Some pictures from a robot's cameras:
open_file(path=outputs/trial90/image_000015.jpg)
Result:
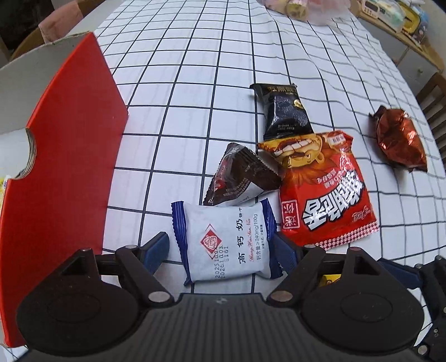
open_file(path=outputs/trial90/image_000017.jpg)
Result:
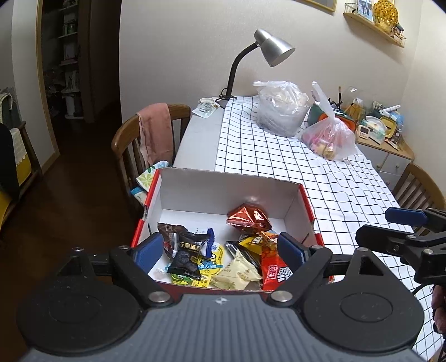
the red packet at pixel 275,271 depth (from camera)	284 millimeters
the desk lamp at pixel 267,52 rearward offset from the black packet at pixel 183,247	389 millimeters
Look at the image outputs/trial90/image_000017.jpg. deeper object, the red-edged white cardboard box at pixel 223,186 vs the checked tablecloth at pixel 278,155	the checked tablecloth
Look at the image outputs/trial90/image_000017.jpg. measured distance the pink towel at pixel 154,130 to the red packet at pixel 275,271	697 millimeters
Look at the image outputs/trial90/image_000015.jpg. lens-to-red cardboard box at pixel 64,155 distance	103 millimeters
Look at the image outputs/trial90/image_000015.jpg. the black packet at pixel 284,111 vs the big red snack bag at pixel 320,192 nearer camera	the big red snack bag
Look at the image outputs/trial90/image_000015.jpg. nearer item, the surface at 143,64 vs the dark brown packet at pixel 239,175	the dark brown packet at pixel 239,175
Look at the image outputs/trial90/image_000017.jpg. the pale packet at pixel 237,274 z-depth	293 millimeters
